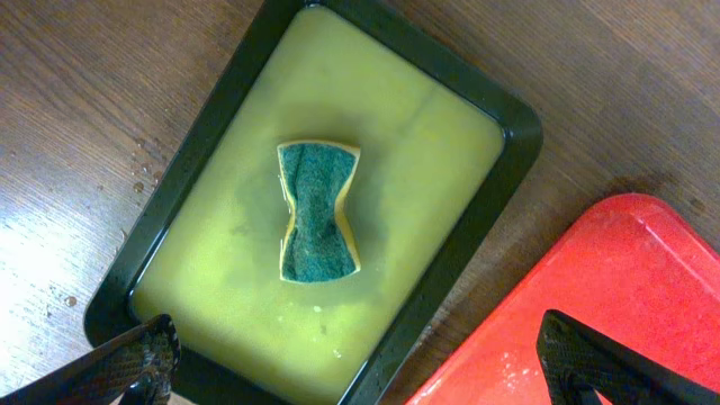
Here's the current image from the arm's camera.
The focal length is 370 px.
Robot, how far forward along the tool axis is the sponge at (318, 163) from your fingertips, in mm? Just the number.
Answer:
147
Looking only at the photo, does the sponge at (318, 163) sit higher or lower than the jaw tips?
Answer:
higher
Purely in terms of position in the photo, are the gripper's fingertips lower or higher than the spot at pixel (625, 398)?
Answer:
higher
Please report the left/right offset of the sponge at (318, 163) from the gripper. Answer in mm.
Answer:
left 26
